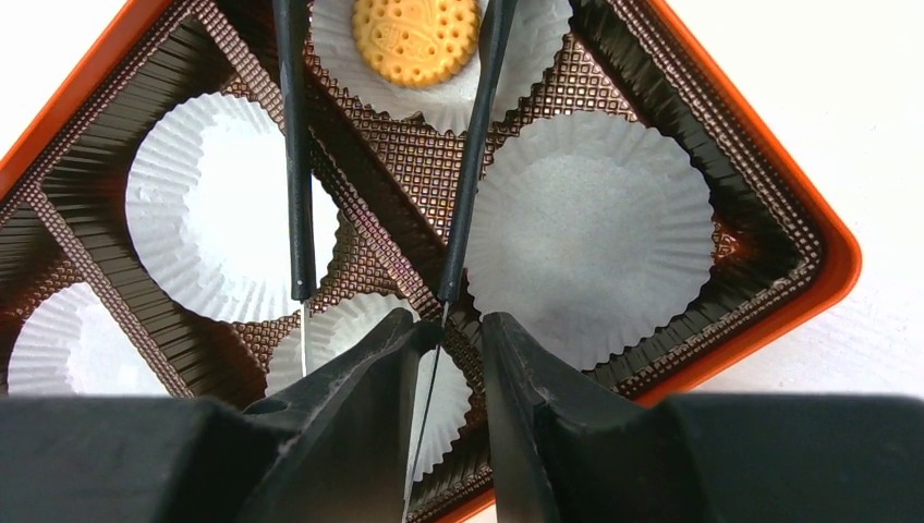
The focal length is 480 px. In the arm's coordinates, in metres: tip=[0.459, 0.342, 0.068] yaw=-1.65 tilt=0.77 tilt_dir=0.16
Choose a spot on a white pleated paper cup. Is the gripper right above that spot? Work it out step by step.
White pleated paper cup: pixel (536, 59)
Going straight down, the gripper lands at: (456, 311)
Error right in the image ≈ 0.024 m
Error up in the image ≈ 0.084 m
Image right, in the arm's axes = (cos(yaw), sin(yaw)) = (cos(-1.65), sin(-1.65)) = (-0.079, -0.997)
Image up, in the arm's axes = (-sin(yaw), cos(yaw)) = (0.997, -0.079)
Move = error right * image right + error up * image up = 0.024 * (-0.079, -0.997) + 0.084 * (0.997, -0.079) = (0.082, -0.031) m
Goal = tip + move = (0.459, 0.342) + (0.082, -0.031) = (0.541, 0.311) m
Length of the move = sqrt(0.082^2 + (-0.031)^2) = 0.088 m
Lined up (within 0.02 m)? 0.088 >= 0.02, so no
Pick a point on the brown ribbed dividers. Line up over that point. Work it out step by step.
Brown ribbed dividers: pixel (403, 175)
Going straight down, the gripper lands at: (456, 311)
Error right in the image ≈ -0.029 m
Error up in the image ≈ 0.046 m
Image right, in the arm's axes = (cos(yaw), sin(yaw)) = (cos(-1.65), sin(-1.65)) = (-0.079, -0.997)
Image up, in the arm's axes = (-sin(yaw), cos(yaw)) = (0.997, -0.079)
Move = error right * image right + error up * image up = -0.029 * (-0.079, -0.997) + 0.046 * (0.997, -0.079) = (0.048, 0.025) m
Goal = tip + move = (0.459, 0.342) + (0.048, 0.025) = (0.507, 0.367) m
Length of the move = sqrt(0.048^2 + 0.025^2) = 0.054 m
Lined up before the move (within 0.02 m)? 0.054 >= 0.02, so no
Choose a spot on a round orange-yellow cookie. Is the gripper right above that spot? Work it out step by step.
Round orange-yellow cookie: pixel (415, 40)
Going straight down, the gripper lands at: (456, 311)
Error right in the image ≈ -0.019 m
Error up in the image ≈ 0.094 m
Image right, in the arm's axes = (cos(yaw), sin(yaw)) = (cos(-1.65), sin(-1.65)) = (-0.079, -0.997)
Image up, in the arm's axes = (-sin(yaw), cos(yaw)) = (0.997, -0.079)
Move = error right * image right + error up * image up = -0.019 * (-0.079, -0.997) + 0.094 * (0.997, -0.079) = (0.095, 0.012) m
Goal = tip + move = (0.459, 0.342) + (0.095, 0.012) = (0.554, 0.354) m
Length of the move = sqrt(0.095^2 + 0.012^2) = 0.096 m
Lined up (within 0.02 m)? 0.096 >= 0.02, so no
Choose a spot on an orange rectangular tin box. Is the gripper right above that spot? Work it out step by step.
Orange rectangular tin box: pixel (828, 262)
Going straight down, the gripper lands at: (456, 311)
Error right in the image ≈ 0.106 m
Error up in the image ≈ 0.020 m
Image right, in the arm's axes = (cos(yaw), sin(yaw)) = (cos(-1.65), sin(-1.65)) = (-0.079, -0.997)
Image up, in the arm's axes = (-sin(yaw), cos(yaw)) = (0.997, -0.079)
Move = error right * image right + error up * image up = 0.106 * (-0.079, -0.997) + 0.020 * (0.997, -0.079) = (0.012, -0.107) m
Goal = tip + move = (0.459, 0.342) + (0.012, -0.107) = (0.471, 0.235) m
Length of the move = sqrt(0.012^2 + (-0.107)^2) = 0.108 m
Lined up (within 0.02 m)? 0.108 >= 0.02, so no
